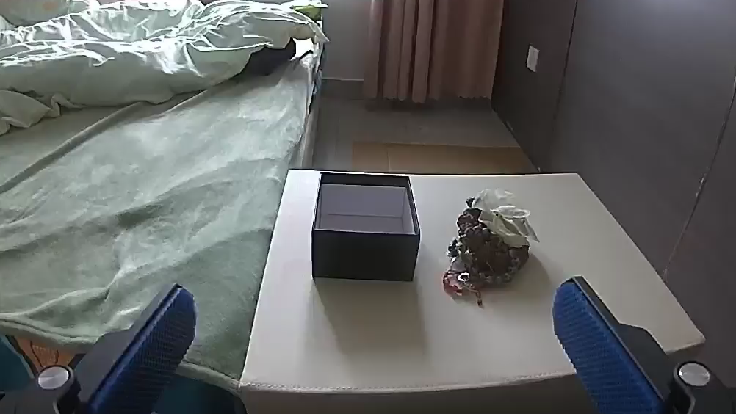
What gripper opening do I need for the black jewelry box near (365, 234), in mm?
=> 108 millimeters
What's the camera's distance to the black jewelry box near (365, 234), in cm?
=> 42.4 centimeters
